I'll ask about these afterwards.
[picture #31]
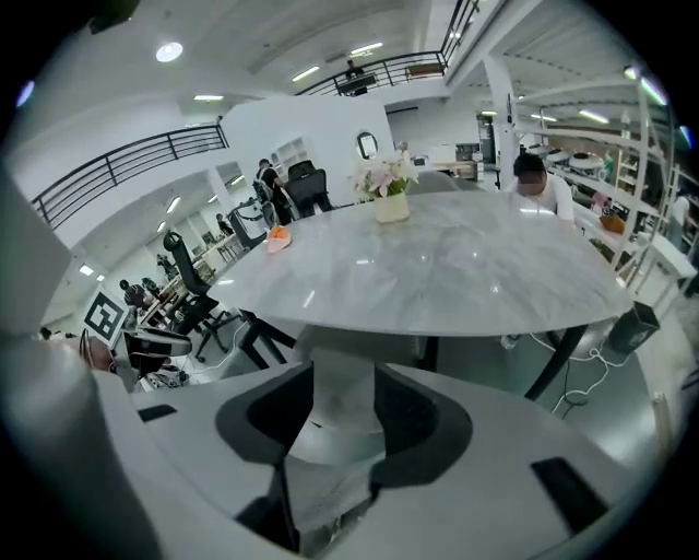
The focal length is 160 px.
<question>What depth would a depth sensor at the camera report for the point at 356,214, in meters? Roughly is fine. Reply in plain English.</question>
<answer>About 0.63 m.</answer>
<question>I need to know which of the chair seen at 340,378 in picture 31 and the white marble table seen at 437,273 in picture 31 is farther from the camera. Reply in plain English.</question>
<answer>The chair sits farther back.</answer>
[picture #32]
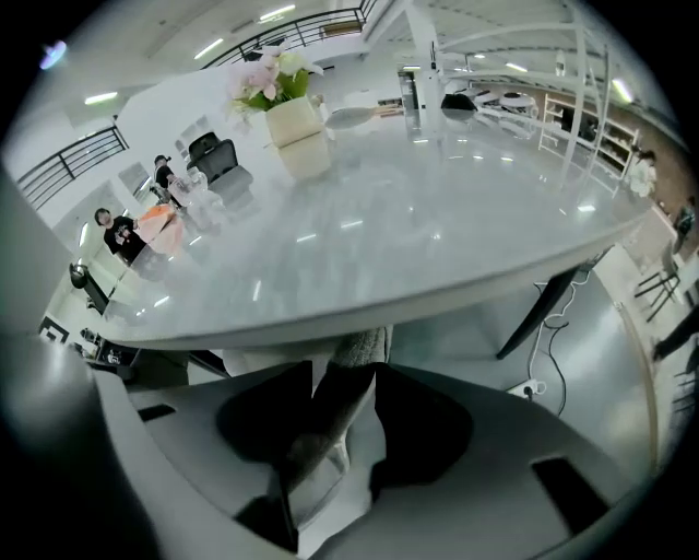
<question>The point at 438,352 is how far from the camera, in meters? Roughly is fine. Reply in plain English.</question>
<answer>Approximately 0.61 m.</answer>
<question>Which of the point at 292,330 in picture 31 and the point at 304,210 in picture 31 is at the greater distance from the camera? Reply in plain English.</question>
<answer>It's the point at 304,210 in picture 31.</answer>
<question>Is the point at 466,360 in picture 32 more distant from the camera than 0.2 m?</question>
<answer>Yes</answer>
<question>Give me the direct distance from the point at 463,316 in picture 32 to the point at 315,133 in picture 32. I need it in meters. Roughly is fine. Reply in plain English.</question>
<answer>They're about 0.84 m apart.</answer>
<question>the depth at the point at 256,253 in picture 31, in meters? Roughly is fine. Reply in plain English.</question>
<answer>It's 0.65 m away.</answer>
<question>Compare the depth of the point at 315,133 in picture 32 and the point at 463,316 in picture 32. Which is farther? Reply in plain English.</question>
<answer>the point at 463,316 in picture 32</answer>
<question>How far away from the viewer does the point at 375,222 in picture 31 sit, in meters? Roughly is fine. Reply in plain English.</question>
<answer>It's 0.50 m away.</answer>
